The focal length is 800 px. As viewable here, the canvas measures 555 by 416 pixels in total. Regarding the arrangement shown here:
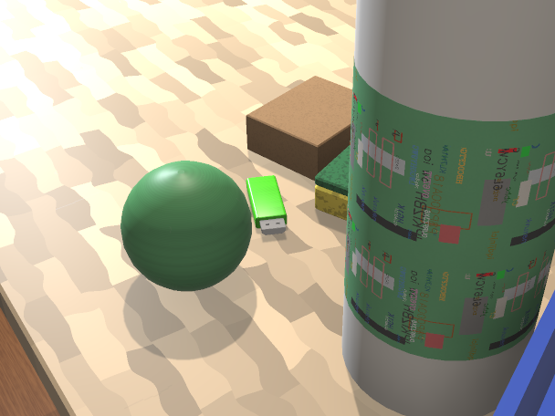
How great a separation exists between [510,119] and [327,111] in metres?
0.265

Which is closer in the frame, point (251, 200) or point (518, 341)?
point (518, 341)

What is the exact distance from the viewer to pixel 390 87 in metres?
0.273

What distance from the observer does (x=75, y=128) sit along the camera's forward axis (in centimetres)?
56.3

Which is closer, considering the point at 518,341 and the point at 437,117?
the point at 437,117

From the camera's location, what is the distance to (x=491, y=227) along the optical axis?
289 millimetres

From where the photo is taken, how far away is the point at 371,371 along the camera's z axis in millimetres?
358

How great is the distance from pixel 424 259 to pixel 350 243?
0.146ft

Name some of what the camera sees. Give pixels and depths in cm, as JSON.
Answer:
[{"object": "ball", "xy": [186, 225], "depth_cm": 38.3}, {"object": "box", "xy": [303, 126], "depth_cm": 50.7}, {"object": "plug", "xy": [267, 204], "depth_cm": 47.3}]

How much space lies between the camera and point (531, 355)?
286mm

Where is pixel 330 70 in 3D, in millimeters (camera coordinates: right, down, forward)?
(42, -108, 626)

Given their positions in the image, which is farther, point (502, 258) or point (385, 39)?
point (502, 258)

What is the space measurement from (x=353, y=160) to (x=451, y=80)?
2.65 inches

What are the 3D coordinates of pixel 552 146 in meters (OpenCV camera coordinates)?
(0.095, -0.021, 0.275)

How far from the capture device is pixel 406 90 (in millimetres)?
268

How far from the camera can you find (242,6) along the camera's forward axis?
730 mm

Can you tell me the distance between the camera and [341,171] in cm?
47.0

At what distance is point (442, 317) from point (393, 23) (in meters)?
0.122
